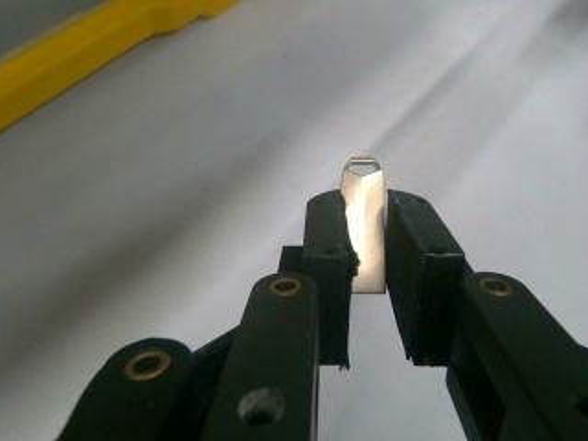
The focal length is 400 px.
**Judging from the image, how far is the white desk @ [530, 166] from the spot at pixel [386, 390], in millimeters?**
148 millimeters.

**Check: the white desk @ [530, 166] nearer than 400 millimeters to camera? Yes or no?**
Yes.

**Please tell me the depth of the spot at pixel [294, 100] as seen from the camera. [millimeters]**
197 millimeters.

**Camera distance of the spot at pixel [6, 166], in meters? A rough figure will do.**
0.16 meters.

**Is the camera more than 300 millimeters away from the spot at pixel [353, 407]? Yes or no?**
No.

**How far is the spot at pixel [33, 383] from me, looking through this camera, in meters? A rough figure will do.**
0.14 meters.

